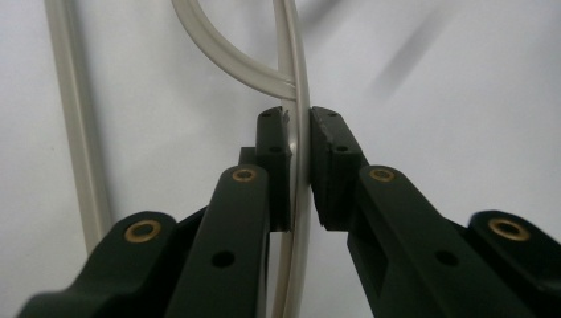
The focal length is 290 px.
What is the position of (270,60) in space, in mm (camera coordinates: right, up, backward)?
(-5, 48, -140)

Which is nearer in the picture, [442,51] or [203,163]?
[203,163]

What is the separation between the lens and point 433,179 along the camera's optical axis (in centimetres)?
14.7

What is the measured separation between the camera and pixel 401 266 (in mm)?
56

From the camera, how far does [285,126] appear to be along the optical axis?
0.104 meters

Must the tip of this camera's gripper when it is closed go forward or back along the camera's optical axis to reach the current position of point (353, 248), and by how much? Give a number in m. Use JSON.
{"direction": "back", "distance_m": 0.023}

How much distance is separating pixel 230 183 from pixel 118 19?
0.109 metres

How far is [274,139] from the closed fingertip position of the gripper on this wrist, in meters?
0.017

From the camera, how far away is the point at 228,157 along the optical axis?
0.424 ft

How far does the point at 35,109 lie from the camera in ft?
0.385

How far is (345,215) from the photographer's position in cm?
9.0

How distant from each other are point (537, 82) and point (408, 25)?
0.088 m

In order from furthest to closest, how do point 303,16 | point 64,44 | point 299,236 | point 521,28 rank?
point 521,28 → point 303,16 → point 64,44 → point 299,236

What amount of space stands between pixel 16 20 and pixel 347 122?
0.503ft

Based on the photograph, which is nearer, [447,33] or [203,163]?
[203,163]

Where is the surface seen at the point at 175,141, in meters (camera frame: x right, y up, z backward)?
(-0.046, 0.008, -0.126)

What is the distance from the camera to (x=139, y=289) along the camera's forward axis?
1.90 inches

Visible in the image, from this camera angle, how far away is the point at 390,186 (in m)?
0.074

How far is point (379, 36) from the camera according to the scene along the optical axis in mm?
155

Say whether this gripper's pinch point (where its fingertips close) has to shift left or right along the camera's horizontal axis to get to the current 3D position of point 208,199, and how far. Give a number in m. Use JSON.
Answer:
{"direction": "left", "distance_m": 0.036}

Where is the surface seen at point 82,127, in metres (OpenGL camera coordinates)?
(-0.082, 0.013, -0.118)

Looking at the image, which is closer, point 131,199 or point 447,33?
point 131,199

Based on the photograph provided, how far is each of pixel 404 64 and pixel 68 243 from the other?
177mm

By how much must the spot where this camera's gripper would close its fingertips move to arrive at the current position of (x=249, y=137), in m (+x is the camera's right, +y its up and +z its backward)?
(-0.019, 0.005, -0.024)

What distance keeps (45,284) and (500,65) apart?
24.8 cm

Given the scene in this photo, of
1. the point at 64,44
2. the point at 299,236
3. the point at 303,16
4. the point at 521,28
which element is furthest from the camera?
the point at 521,28

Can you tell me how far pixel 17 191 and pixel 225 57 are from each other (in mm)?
96
